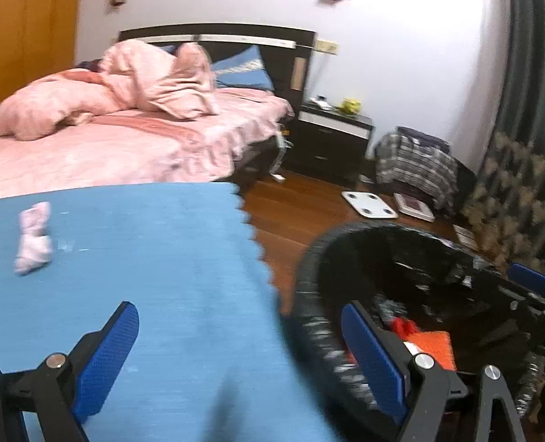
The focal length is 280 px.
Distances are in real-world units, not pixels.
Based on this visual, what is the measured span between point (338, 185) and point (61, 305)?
1809mm

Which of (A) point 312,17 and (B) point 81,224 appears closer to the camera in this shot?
(B) point 81,224

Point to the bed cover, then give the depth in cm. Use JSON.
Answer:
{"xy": [113, 154], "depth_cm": 62.2}

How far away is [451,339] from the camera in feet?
1.074

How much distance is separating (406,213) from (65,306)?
1.833m

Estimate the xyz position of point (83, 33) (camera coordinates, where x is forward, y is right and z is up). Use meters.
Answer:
(2.114, -2.133, 2.309)

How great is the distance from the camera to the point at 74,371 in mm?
55

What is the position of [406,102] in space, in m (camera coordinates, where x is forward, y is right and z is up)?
(1.756, 1.020, 0.889)

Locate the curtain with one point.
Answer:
(542, 190)

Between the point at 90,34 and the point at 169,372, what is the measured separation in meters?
3.613

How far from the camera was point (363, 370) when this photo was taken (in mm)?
85

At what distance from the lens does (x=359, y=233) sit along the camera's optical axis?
1.201 feet

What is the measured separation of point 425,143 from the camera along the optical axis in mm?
1644

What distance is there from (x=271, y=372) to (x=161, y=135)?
80.6 cm

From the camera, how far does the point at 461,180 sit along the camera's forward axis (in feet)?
5.460

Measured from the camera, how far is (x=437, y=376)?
5.9 centimetres

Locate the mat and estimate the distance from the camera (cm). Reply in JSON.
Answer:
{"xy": [158, 261], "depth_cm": 26.7}

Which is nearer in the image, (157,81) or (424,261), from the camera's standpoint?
(424,261)

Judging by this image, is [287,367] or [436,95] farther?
[436,95]

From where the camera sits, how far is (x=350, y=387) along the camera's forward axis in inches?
6.30

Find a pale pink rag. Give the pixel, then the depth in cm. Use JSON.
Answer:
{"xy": [35, 239], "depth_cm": 20.7}
